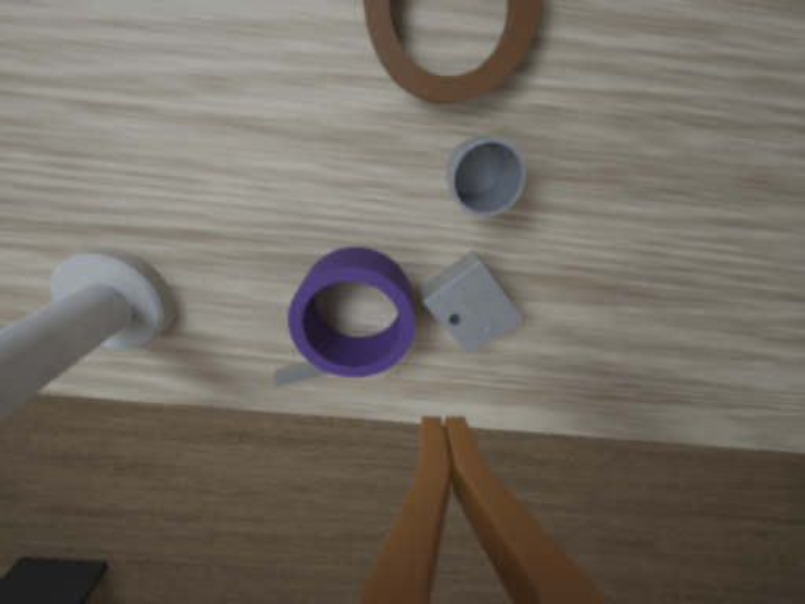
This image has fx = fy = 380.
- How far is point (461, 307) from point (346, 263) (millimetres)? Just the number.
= 98
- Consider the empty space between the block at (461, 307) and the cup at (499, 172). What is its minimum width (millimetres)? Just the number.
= 41
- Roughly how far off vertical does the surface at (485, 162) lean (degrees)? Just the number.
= 90
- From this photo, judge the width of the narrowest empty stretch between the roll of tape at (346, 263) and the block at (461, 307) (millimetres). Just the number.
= 8
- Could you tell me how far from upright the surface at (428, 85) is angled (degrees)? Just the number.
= 90
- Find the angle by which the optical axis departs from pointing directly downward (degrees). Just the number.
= 26
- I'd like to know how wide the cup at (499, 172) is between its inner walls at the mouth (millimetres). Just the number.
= 42
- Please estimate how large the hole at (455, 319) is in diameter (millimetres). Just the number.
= 11
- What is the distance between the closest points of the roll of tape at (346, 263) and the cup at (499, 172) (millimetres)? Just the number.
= 72
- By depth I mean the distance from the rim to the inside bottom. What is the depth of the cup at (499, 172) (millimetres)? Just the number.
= 51
